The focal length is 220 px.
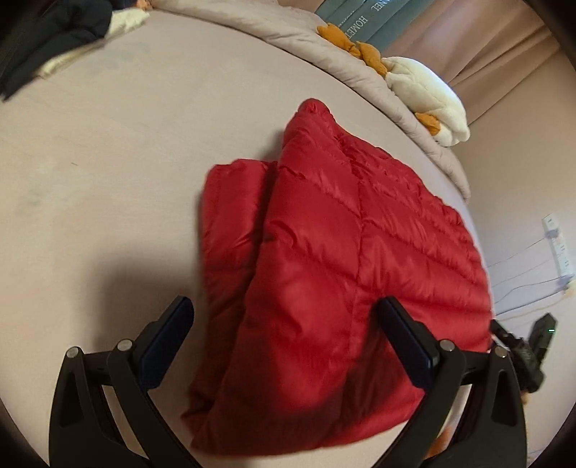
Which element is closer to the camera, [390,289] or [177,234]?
[390,289]

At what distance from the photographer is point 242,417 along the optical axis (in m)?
0.06

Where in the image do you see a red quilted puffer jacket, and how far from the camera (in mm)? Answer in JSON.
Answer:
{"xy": [334, 252], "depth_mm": 95}

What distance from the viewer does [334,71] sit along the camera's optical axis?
0.48 metres

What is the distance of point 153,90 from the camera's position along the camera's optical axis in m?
0.18

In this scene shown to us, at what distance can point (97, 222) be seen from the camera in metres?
0.11

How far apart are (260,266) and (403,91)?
868 mm

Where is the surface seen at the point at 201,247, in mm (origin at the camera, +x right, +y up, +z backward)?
(-59, -8, -143)

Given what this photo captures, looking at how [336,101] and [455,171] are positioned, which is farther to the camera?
[455,171]

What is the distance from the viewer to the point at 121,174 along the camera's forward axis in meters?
0.13

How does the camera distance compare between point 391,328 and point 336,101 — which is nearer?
point 391,328

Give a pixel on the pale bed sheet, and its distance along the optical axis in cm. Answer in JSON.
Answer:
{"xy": [126, 162], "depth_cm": 13.5}

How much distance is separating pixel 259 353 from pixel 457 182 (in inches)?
39.84

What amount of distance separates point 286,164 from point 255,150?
11.9 centimetres

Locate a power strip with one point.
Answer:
[558, 248]

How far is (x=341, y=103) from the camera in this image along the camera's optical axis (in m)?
0.41

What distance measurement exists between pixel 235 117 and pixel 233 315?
213mm

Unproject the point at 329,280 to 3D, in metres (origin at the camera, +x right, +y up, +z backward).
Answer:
(0.017, -0.018, -0.090)

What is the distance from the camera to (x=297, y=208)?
0.308ft

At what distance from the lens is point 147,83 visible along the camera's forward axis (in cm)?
17.5
